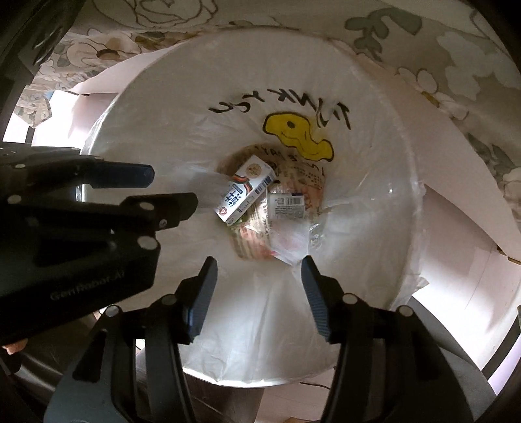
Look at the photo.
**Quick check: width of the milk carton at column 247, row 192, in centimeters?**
~5.3 centimeters

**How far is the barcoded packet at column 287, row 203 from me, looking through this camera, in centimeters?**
~31.6 centimeters

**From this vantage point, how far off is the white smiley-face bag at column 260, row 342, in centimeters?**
~14.7 centimeters

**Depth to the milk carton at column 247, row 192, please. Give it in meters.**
~0.330 meters

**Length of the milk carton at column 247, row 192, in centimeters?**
~12.3 centimeters

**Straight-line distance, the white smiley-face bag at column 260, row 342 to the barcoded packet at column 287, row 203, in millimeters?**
~215 millimeters

